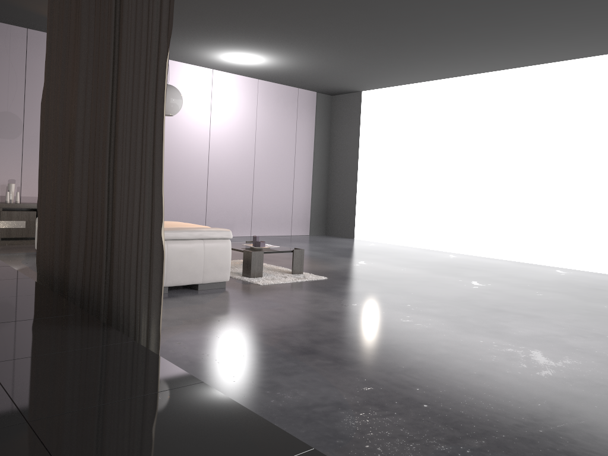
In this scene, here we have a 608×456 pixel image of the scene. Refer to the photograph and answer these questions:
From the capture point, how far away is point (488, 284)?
5759 millimetres

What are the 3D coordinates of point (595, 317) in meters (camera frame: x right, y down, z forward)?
(2.39, 0.95, 4.31)

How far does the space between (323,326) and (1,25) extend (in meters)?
6.46

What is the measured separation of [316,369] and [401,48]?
5770 millimetres

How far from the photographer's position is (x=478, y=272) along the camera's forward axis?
21.9 feet

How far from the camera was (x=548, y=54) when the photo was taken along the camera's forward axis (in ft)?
24.2

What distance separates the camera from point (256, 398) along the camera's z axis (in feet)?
7.48

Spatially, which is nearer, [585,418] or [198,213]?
[585,418]

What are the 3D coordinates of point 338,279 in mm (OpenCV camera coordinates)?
(368, 819, 5569)

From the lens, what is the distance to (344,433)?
78.5 inches

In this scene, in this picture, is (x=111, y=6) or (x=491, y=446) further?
(x=111, y=6)

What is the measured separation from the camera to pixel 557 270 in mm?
7256

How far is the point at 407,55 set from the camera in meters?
7.79

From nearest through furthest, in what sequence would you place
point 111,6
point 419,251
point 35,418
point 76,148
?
1. point 35,418
2. point 111,6
3. point 76,148
4. point 419,251

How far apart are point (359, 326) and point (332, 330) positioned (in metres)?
0.24

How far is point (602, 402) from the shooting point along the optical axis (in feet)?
8.02

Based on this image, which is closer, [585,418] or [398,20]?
[585,418]

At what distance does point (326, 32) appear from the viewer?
6.89m

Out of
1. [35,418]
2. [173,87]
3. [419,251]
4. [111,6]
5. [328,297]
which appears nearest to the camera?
[35,418]

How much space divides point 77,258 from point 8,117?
528 centimetres

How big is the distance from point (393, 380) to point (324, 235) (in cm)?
864

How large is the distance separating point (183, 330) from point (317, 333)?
0.85 metres

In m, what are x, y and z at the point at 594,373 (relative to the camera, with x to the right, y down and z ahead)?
(1.57, 0.93, 2.85)
